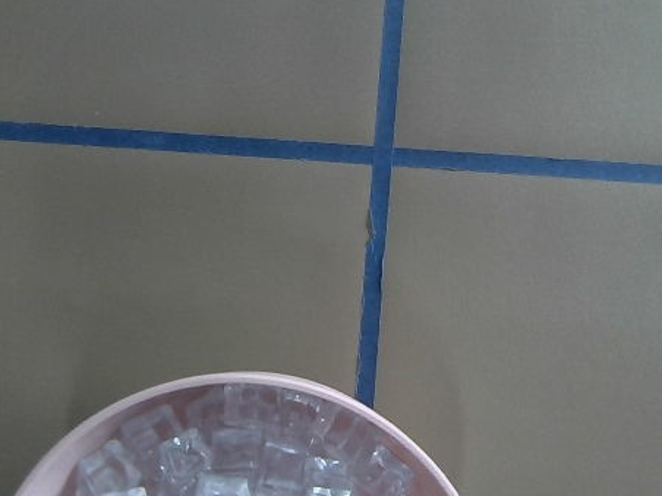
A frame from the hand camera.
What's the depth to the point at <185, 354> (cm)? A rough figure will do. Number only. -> 36
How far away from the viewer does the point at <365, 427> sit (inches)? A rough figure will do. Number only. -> 12
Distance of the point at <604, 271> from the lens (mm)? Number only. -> 358
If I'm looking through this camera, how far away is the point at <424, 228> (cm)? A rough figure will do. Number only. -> 36
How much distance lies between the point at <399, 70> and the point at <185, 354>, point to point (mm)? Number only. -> 188
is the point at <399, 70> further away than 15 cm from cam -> yes
